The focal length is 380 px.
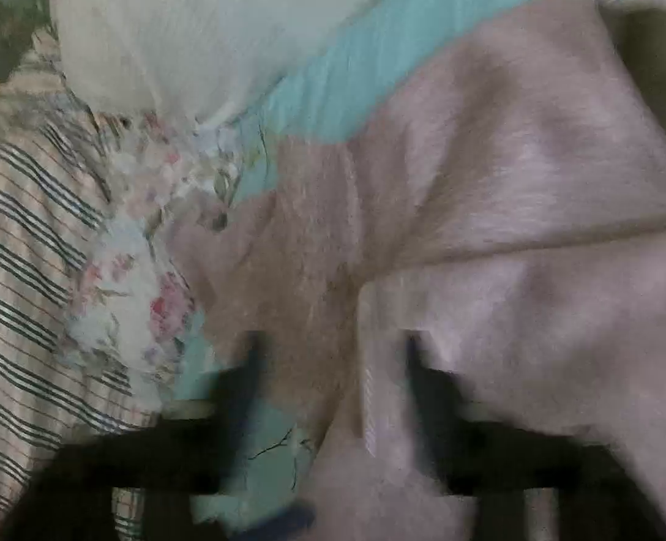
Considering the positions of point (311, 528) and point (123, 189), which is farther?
point (123, 189)

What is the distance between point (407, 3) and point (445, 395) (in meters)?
0.277

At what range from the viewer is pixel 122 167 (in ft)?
1.794

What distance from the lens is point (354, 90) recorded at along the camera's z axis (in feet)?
0.912

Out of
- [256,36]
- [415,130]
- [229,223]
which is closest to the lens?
[415,130]

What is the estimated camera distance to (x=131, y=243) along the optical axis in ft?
1.605

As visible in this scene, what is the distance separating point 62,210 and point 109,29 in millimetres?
293

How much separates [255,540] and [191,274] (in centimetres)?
39.5

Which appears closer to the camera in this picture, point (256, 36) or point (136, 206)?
point (256, 36)

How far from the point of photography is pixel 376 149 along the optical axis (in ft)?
0.799

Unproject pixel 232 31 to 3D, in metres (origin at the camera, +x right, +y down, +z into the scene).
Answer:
(-0.110, -0.261, 0.343)

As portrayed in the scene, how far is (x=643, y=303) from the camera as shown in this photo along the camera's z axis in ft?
0.303

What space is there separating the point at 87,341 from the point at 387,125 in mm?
534

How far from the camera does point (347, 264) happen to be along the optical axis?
0.243 metres

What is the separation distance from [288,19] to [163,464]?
15.29 inches

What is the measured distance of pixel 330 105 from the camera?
0.304m

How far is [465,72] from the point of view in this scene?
0.187 m

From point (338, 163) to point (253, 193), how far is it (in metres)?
0.164

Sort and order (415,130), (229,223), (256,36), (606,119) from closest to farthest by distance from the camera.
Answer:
(606,119)
(415,130)
(256,36)
(229,223)

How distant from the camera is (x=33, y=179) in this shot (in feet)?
1.473

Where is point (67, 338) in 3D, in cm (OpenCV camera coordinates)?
(-41.5, 11.2, 47.8)

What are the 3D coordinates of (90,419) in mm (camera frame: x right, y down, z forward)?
(-369, 234, 456)

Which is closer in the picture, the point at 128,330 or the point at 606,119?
the point at 606,119
